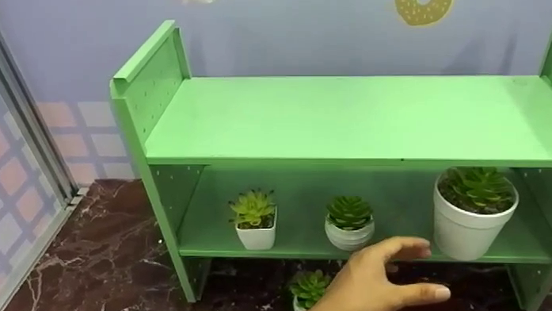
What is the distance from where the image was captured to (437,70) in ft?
2.30

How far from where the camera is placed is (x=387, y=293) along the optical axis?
1.253 ft

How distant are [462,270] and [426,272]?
0.193 ft

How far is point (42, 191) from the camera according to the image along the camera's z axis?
0.87m

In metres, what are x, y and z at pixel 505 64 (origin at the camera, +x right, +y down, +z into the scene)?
(0.385, -0.150, 0.689)

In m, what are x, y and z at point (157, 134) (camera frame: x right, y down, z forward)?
(-0.137, -0.023, 0.498)

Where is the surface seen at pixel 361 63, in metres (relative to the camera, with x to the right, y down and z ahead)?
(0.144, -0.152, 0.707)

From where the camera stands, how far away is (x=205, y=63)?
74.7cm

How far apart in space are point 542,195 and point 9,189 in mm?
884

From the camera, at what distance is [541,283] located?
1.684 feet

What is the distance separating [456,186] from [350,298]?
0.593 feet

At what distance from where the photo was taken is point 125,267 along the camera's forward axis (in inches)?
27.36

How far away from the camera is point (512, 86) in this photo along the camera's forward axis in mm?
543

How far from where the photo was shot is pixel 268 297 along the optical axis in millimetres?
620

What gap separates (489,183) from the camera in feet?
1.47
